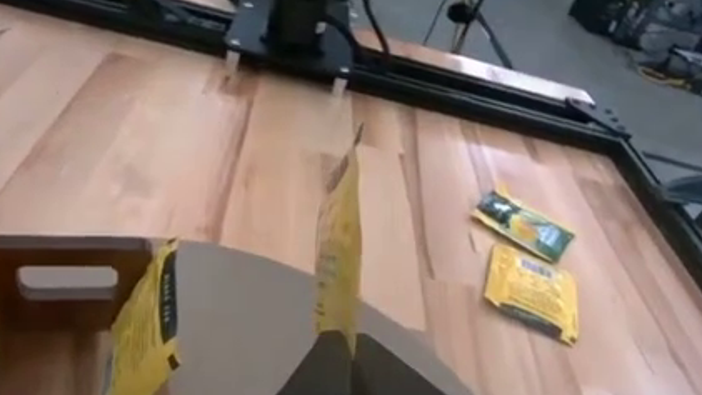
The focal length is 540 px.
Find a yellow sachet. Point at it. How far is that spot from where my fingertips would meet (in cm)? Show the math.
Where the fingertips would meet: at (346, 357), depth ≈ 10.9 cm
Yellow sachet: at (529, 289), depth ≈ 37.7 cm
Forward = object depth − fingertip depth = 37.7 − 10.9 = 26.8 cm
Right of the fingertips ≈ 15.4 cm
Down from the fingertips ≈ -0.2 cm
Straight-line distance = √(forward² + right² + down²) = √(26.8² + 15.4² + (-0.2)²) = 30.9 cm
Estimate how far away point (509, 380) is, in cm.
31.7
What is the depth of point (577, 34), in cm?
418.2
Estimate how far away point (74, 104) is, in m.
0.417
